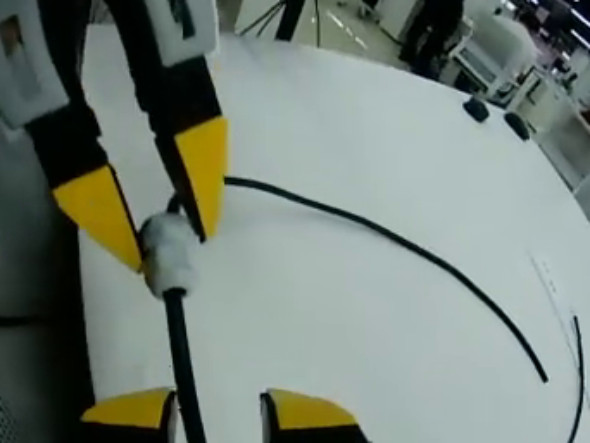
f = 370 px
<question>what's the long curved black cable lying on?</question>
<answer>It's lying on the white tabletop.</answer>
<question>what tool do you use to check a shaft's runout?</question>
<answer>a dial indicator</answer>
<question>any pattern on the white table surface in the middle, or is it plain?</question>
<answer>plain, no pattern</answer>
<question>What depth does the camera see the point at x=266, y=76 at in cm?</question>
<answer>about 45.8 cm</answer>
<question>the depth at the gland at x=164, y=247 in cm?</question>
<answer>about 12.2 cm</answer>
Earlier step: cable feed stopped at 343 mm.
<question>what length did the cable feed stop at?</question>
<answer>The cable feed stopped at 343 mm.</answer>
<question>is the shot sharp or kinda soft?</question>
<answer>It's a bit soft and blurry, especially in the background.</answer>
